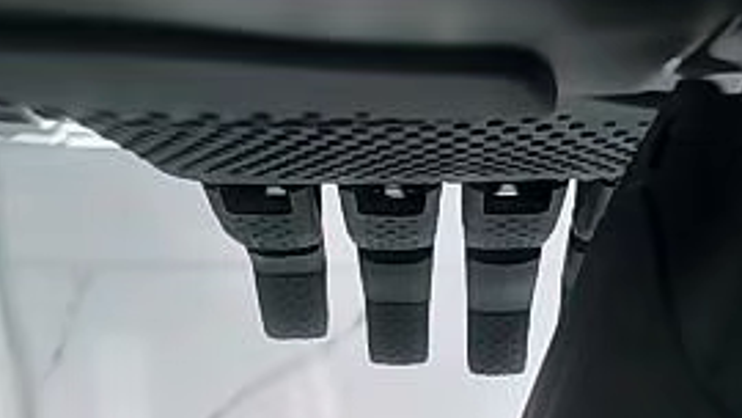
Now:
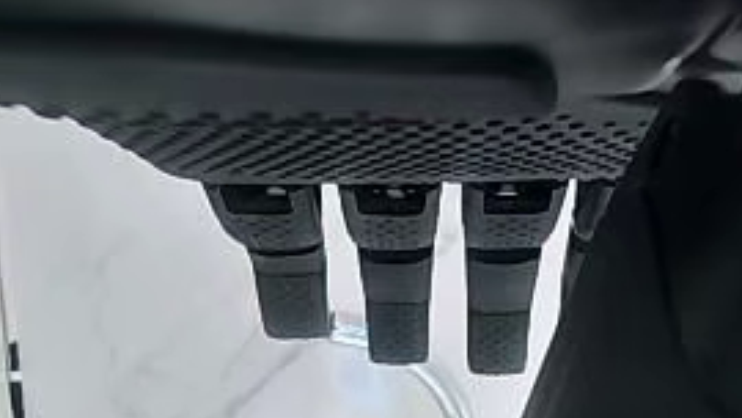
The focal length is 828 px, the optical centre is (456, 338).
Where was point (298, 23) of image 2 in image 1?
on the gripper
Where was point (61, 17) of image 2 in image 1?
on the gripper
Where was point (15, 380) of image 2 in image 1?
out of view
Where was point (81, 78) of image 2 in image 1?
on the gripper
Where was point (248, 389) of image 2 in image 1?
out of view
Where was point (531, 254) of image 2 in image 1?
on the gripper
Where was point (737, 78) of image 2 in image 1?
on the gripper
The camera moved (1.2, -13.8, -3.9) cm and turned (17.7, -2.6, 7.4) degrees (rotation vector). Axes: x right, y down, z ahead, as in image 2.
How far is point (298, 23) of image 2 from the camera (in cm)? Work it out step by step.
Match in image 1: it moves with the camera, so can't triangulate
Estimated depth: about 5.4 cm
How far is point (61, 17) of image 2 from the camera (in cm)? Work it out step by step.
Match in image 1: it moves with the camera, so can't triangulate
Estimated depth: about 5.5 cm
